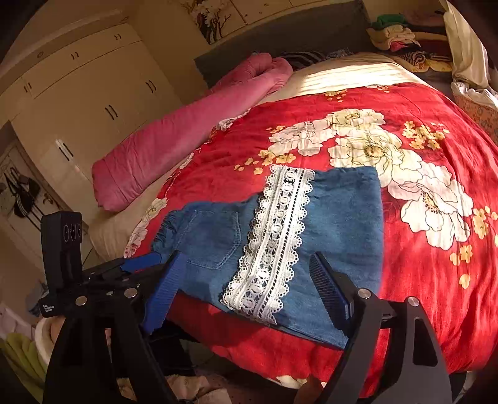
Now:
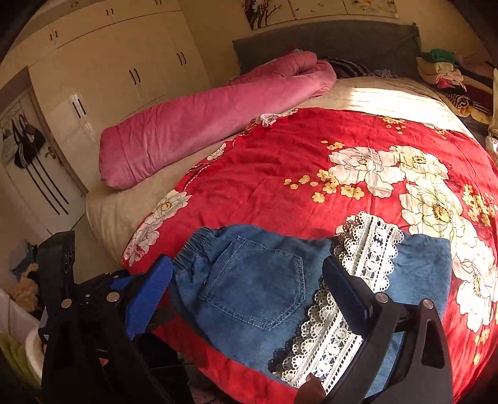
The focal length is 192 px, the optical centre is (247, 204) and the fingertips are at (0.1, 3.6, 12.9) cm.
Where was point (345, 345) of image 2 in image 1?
[272, 268]
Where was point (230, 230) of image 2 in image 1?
[188, 206]
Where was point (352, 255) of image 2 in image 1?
[269, 197]
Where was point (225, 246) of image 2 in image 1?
[185, 218]
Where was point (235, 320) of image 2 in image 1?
[192, 266]
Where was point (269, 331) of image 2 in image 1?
[217, 269]
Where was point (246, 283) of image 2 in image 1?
[200, 240]
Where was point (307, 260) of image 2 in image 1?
[240, 213]
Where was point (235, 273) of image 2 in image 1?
[192, 234]
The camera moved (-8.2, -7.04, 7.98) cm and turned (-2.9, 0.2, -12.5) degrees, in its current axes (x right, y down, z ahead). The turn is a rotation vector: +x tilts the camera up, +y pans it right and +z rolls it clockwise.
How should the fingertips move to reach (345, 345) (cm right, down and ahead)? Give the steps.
Same point in image 1: (272, 268)
Lens distortion: too large to triangulate
Estimated depth ≈ 12.8 cm
Right of the camera ≈ 9.4 cm
Down from the camera ≈ 13.6 cm
From the fingertips = (right, down, depth) - fingertips = (9.4, 13.6, 12.8) - (0.1, 3.6, 12.9) = (9.3, 10.0, -0.1) cm
Between the fingers? no
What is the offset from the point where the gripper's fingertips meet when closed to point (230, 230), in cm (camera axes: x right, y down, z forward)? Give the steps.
Same point in image 1: (188, 206)
Lens distortion: small
With the camera's turn undone = (188, 206) rotated by (2.9, -0.2, 12.5) degrees = (189, 183)
Shift in y = 183 - 230 = -47 px
Pixels from centre = 183 - 204 = -21 px
Depth = (focal length * move down - pixels from centre * move ahead) / shift = (192 * (-7.04) - (-21) * 7.98) / (-47) = (-1351.68 - (-167.58)) / (-47) = -1184.1 / (-47) = 25.2 cm
Right of the camera = (x - centre x) * depth / focal length = (230 - 247) * 25.2 / 192 = -2.2 cm
Down from the camera = (y - centre y) * depth / focal length = (230 - 204) * 25.2 / 192 = 3.4 cm
From the fingertips = (right, down, depth) - fingertips = (-2.2, 3.4, 25.2) - (0.1, 3.6, 12.9) = (-2.3, -0.2, 12.3) cm
Between the fingers? no
